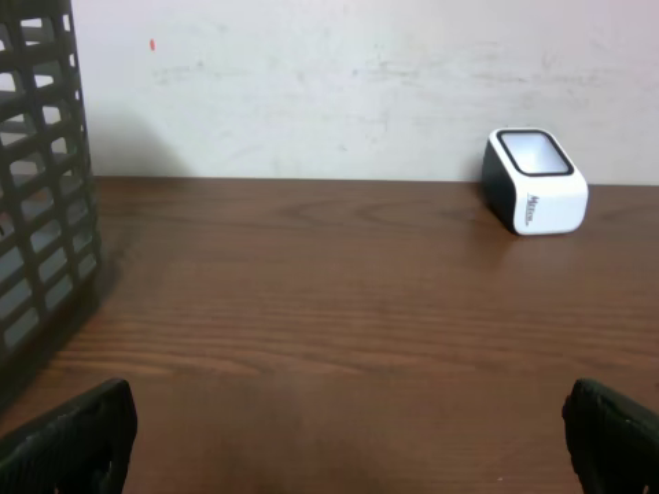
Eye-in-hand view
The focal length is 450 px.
- the spot at (330,106) z distance from camera (inches): 22.5
- the spot at (239,121) camera depth (inches): 22.9
- the spot at (330,106) / the spot at (254,129) distance (inches): 4.1
